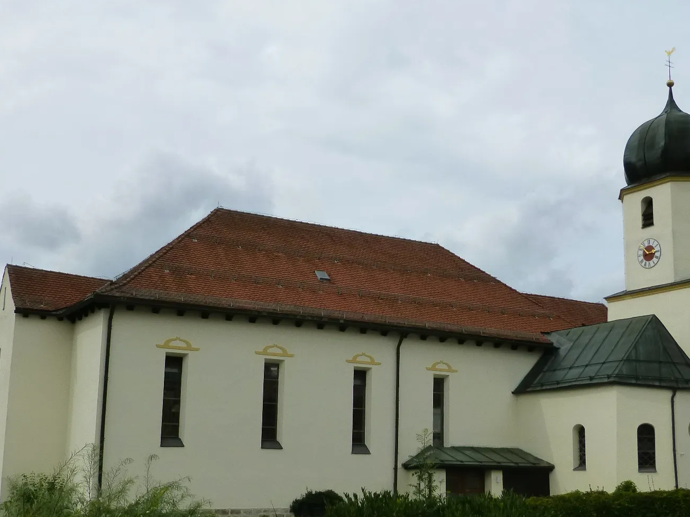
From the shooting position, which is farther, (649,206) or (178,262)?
(649,206)

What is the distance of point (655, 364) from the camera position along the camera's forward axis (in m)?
25.4

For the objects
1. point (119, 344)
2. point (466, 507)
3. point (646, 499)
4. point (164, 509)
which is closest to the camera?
point (164, 509)

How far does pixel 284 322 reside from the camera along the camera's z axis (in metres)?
24.5

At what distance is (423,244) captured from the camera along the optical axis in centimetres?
3185

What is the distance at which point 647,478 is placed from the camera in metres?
24.2

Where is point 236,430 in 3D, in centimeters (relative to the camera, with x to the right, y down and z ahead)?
(-273, 433, 2332)

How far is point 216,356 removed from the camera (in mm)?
23458

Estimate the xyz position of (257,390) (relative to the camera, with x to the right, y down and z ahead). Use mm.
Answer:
(-2232, 3391, 23805)

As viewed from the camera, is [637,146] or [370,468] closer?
[370,468]

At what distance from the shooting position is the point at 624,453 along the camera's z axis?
24.3 meters

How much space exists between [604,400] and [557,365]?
10.2 ft

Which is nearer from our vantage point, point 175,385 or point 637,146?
point 175,385

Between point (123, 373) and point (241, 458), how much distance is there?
3.62 meters

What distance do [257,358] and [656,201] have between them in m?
13.7

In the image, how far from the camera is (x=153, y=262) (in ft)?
78.5

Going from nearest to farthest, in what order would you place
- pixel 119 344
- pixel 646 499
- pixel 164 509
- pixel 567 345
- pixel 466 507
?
1. pixel 164 509
2. pixel 466 507
3. pixel 646 499
4. pixel 119 344
5. pixel 567 345

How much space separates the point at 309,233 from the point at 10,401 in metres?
9.92

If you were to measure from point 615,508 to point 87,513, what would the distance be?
11980 mm

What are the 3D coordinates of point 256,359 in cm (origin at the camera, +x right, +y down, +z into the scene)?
(-228, 263, 2400)

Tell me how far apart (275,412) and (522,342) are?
8604mm

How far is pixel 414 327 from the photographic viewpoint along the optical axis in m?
26.2

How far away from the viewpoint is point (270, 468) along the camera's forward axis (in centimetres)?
2356
